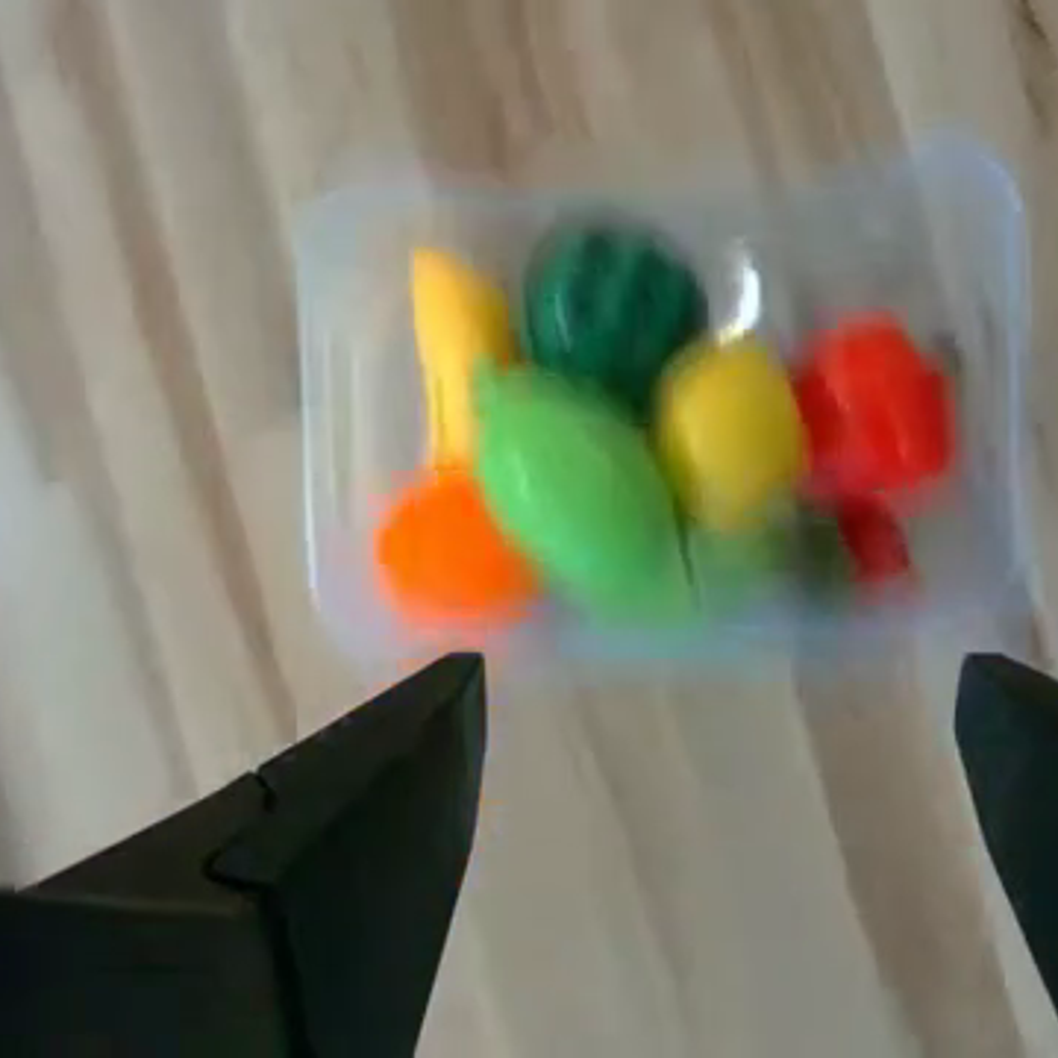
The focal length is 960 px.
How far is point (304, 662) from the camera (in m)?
0.341
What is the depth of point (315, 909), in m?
0.063
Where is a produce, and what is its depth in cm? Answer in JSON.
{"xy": [733, 433], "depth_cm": 26.9}
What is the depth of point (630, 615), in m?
0.296
